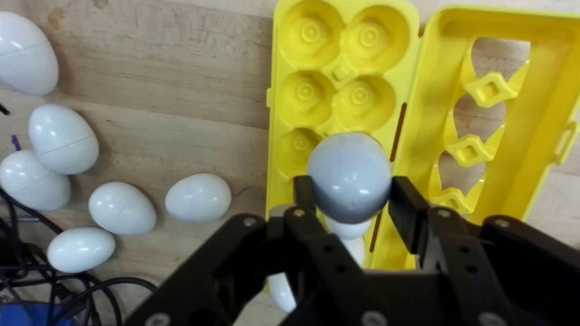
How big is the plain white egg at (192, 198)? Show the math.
True span: about 5.8 cm
Edge pixels: (166, 198), (231, 198)
Span in the image = 231 - 166 = 65 px
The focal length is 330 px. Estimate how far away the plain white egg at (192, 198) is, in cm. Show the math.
Distance = focal length * true span / span in the image = 330 * 5.8 / 65 = 29.4 cm
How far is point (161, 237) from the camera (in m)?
0.36
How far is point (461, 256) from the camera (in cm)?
9.4
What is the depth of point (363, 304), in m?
0.07
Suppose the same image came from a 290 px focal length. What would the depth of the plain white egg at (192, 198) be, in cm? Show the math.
Distance = focal length * true span / span in the image = 290 * 5.8 / 65 = 25.9 cm
